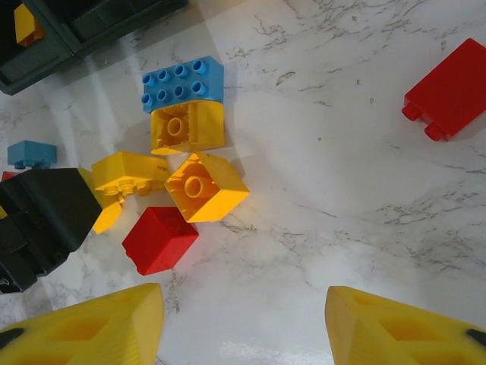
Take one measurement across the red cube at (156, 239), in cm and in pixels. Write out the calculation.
Real size ~ 4.2 cm
Edges: (137, 223), (180, 259)
Apparent size = sqrt((180 - 137)**2 + (259 - 223)**2) = 56 px
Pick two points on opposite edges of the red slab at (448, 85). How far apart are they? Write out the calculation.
Real size ~ 3.2 cm
Edges: (433, 68), (477, 117)
Apparent size = sqrt((477 - 433)**2 + (117 - 68)**2) = 66 px
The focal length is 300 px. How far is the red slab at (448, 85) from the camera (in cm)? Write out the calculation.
Depth = focal length * real size / apparent size = 300 * 3.2 / 66 = 14.5 cm
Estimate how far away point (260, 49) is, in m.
0.214
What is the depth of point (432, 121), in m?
0.151
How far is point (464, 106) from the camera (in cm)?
14.4
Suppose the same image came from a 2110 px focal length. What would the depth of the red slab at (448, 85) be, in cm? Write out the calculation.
Depth = focal length * real size / apparent size = 2110 * 3.2 / 66 = 102.3 cm
